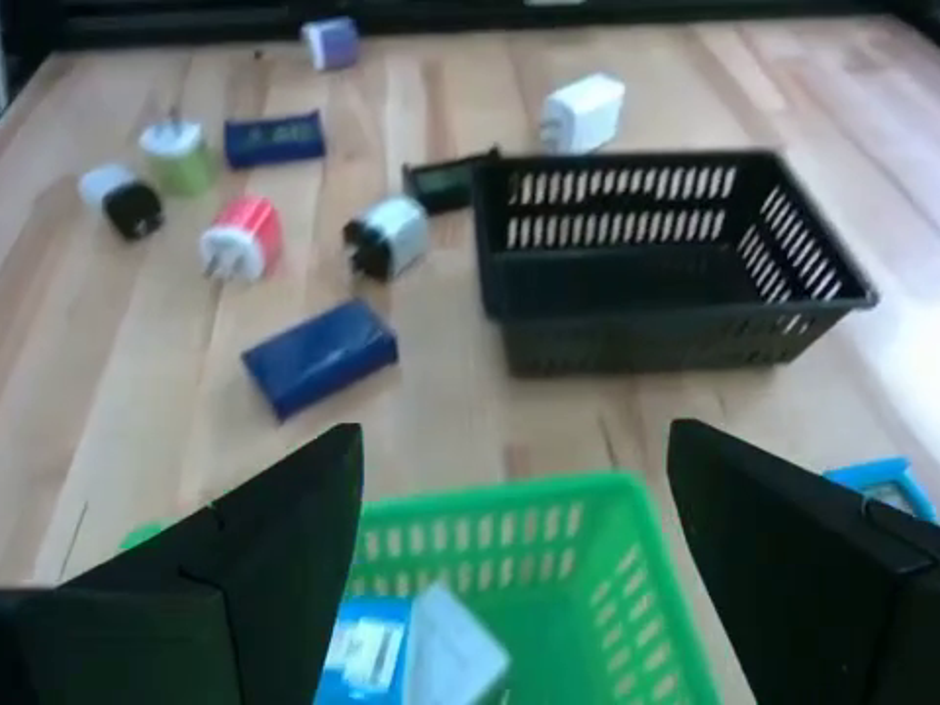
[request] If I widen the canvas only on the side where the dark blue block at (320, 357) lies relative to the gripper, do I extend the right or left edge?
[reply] left
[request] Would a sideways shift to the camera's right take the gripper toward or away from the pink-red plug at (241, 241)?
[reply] away from
